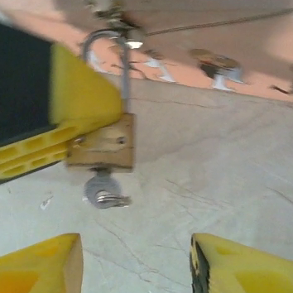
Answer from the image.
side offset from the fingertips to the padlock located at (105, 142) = left by 1.2 centimetres
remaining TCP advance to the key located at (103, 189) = 5.4 centimetres
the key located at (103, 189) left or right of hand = left
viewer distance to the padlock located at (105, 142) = 14.0 centimetres
